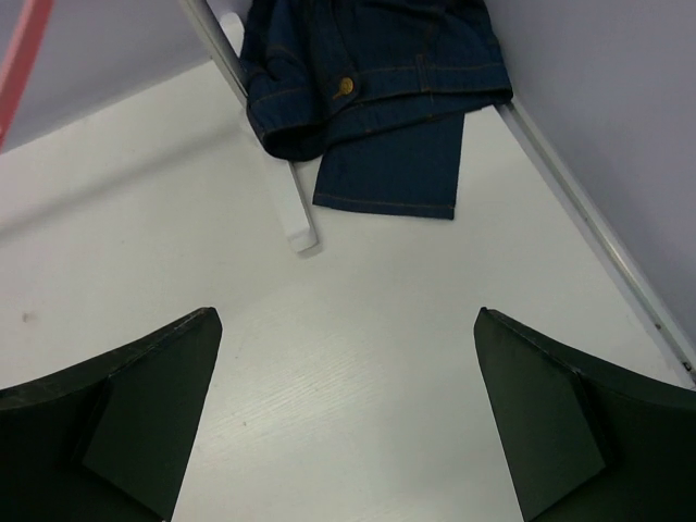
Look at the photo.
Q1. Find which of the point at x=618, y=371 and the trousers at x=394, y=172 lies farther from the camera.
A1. the trousers at x=394, y=172

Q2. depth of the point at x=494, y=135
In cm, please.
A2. 50 cm

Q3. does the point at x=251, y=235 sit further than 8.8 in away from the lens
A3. yes

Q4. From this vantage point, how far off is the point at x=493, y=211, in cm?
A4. 47 cm

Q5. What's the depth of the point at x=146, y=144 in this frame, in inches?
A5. 22 in

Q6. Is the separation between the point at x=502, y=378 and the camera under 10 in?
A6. yes

